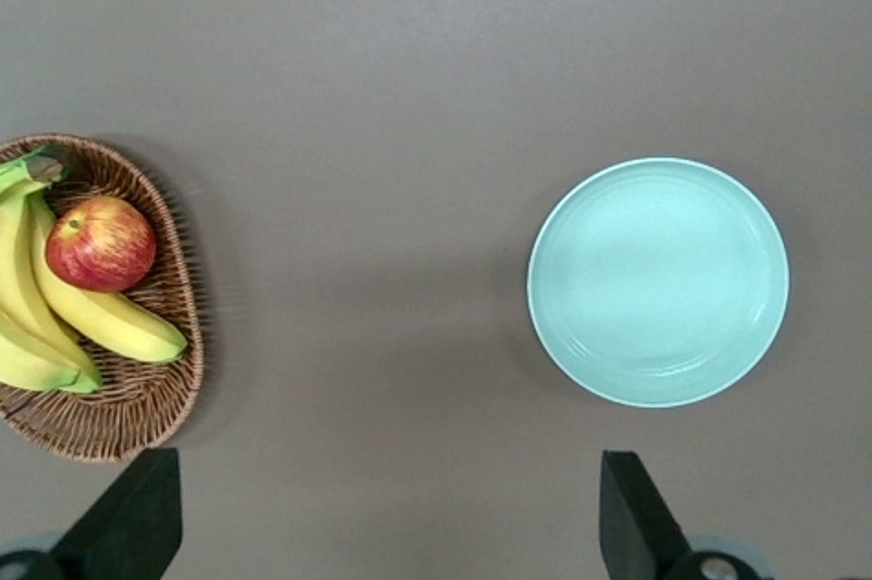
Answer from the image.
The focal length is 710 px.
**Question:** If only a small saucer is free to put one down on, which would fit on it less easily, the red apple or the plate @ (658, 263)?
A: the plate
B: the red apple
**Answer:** A: the plate

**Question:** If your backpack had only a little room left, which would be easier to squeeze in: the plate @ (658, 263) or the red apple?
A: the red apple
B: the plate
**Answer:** A: the red apple

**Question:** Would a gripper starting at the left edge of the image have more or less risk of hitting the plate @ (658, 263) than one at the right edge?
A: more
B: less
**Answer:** B: less

